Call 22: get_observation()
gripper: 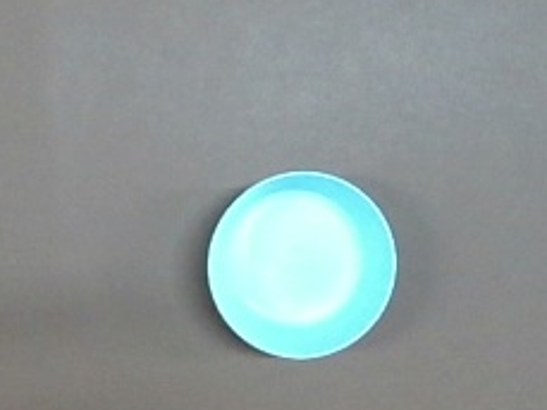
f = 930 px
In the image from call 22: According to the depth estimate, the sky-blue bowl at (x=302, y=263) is 63 centimetres from the camera.
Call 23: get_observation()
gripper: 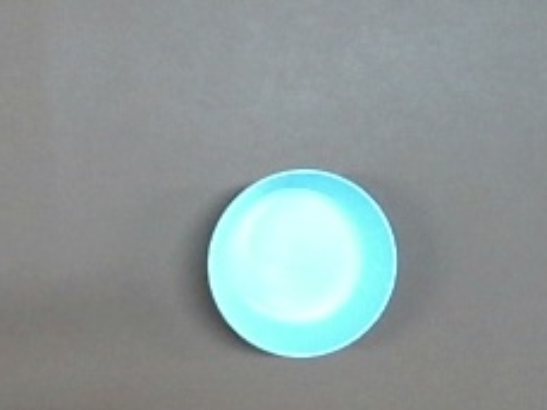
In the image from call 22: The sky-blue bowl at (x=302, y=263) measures 13 centimetres across.
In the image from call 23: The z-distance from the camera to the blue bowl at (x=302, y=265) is 62 centimetres.
